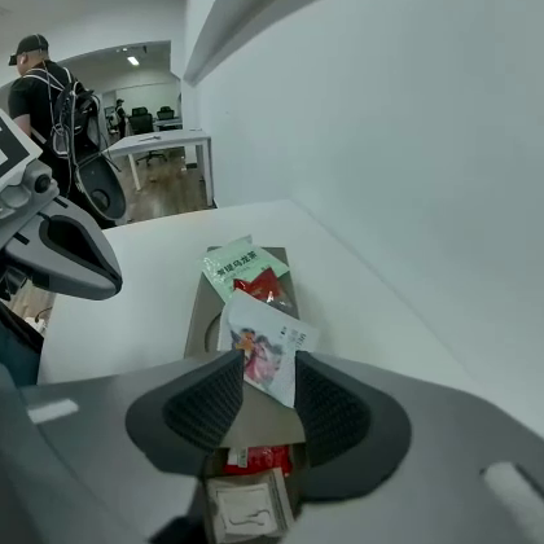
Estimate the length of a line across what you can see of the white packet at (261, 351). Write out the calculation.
Real size ≈ 7.2 cm
Edge pixels: (246, 381), (281, 313)
Apparent size = √((281 − 246)² + (381 − 313)²) = 76 px
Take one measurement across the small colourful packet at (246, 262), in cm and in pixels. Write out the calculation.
Real size ≈ 8.5 cm
Edge pixels: (210, 280), (269, 252)
Apparent size = √((269 − 210)² + (280 − 252)²) = 65 px
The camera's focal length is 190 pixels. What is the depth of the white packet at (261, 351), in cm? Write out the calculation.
Depth = focal length × real size ÷ apparent size = 190 × 7.2 ÷ 76 = 18.0 cm
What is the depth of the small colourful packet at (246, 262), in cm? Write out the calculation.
Depth = focal length × real size ÷ apparent size = 190 × 8.5 ÷ 65 = 24.8 cm
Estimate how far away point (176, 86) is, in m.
3.394
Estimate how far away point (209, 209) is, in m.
2.080
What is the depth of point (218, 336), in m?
0.185
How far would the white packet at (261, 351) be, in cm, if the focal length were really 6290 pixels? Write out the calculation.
Depth = focal length × real size ÷ apparent size = 6290 × 7.2 ÷ 76 = 595.9 cm
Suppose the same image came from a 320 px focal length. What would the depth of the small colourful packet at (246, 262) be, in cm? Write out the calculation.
Depth = focal length × real size ÷ apparent size = 320 × 8.5 ÷ 65 = 41.8 cm
